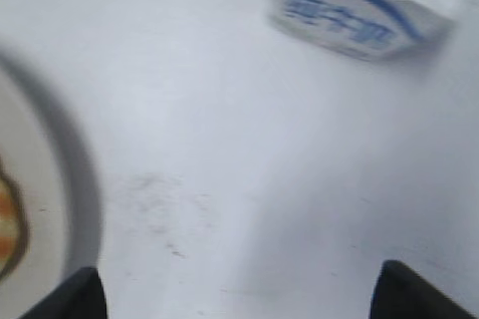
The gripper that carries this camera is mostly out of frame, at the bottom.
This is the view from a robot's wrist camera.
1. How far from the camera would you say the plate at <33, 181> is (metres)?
0.271 m
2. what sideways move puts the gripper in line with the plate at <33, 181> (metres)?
0.110 m to the left
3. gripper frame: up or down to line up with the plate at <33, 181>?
down
